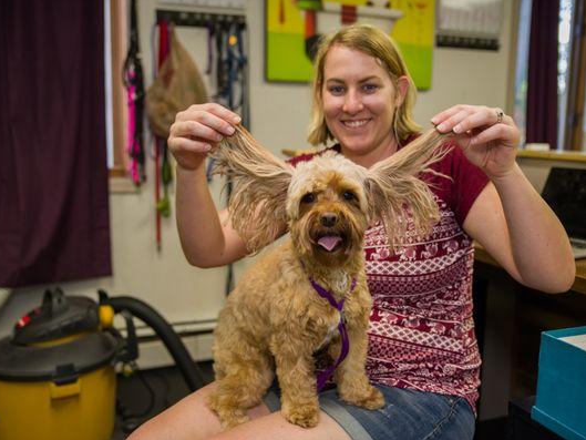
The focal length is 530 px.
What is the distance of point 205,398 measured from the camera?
137 cm

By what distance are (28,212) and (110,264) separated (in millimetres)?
504

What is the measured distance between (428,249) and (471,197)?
0.54 ft

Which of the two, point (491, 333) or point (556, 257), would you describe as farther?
point (491, 333)

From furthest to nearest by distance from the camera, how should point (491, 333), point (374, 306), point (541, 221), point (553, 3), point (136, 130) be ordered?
1. point (553, 3)
2. point (136, 130)
3. point (491, 333)
4. point (374, 306)
5. point (541, 221)

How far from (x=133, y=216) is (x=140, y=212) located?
5 centimetres

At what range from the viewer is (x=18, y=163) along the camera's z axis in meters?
2.68

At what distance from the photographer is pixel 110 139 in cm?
308

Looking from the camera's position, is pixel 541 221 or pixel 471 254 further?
pixel 471 254

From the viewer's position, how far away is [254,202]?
3.95ft

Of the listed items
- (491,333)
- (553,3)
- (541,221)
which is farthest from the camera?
(553,3)

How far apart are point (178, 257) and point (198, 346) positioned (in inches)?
22.3

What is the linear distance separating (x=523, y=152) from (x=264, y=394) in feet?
5.43

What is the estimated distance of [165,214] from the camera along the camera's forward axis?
3.11 m

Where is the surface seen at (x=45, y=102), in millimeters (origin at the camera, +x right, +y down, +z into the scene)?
(-1249, -594, 2705)

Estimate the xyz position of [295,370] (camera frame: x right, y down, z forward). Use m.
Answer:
(0.00, 0.33, 1.15)

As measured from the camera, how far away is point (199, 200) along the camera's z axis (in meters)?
1.31

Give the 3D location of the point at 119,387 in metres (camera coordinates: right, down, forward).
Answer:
(-0.99, 0.95, 3.03)

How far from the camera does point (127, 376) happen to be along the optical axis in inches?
121

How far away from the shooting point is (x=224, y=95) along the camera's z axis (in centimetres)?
308

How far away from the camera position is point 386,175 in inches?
45.1

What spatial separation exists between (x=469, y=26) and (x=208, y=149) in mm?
3103
